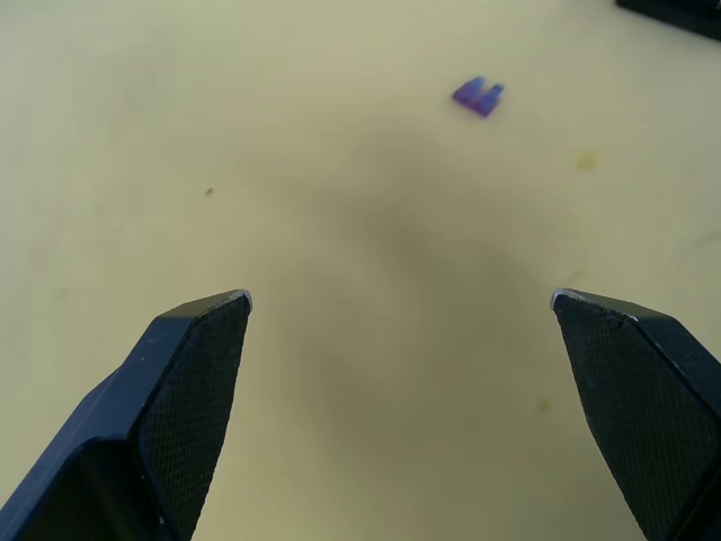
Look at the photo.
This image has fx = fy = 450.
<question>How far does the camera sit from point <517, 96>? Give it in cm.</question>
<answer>Looks like 20.4 centimeters.</answer>
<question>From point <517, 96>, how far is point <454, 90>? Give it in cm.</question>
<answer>Around 2.9 centimeters, point to point.</answer>
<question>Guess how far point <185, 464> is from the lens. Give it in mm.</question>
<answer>67 millimeters.</answer>
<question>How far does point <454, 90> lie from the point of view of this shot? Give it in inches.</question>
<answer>I'd say 8.3 inches.</answer>
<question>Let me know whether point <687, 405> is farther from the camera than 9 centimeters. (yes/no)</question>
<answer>no</answer>
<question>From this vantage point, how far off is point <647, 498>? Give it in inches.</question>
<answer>Roughly 2.7 inches from the viewpoint.</answer>
